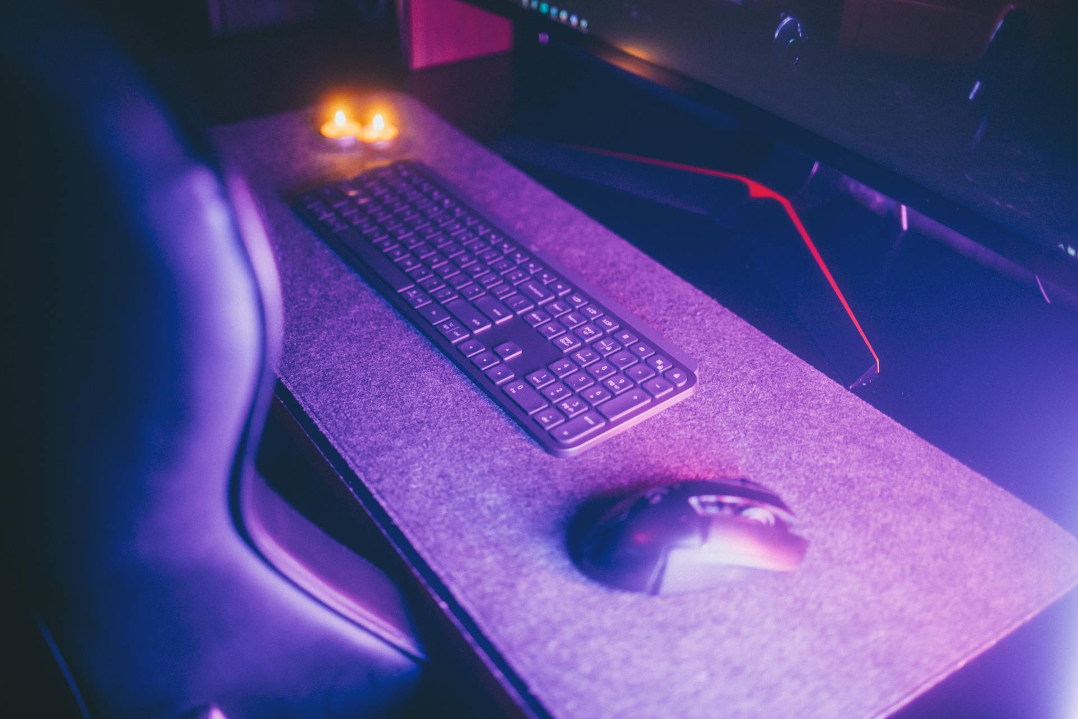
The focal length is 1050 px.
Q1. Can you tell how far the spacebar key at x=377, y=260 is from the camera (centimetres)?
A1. 88.8 cm

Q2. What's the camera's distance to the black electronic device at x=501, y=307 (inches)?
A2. 32.8 in

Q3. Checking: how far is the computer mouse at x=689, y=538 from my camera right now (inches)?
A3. 24.9 in

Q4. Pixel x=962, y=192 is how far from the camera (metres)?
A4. 0.778 m

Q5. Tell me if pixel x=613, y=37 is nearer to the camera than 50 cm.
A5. no

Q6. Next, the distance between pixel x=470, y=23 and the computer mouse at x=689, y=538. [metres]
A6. 0.887 m

